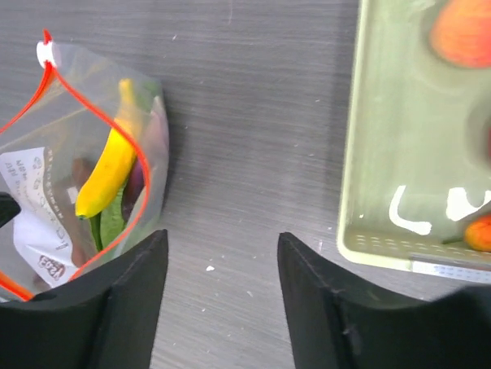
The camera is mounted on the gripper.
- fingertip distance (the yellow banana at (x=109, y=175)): 24 cm
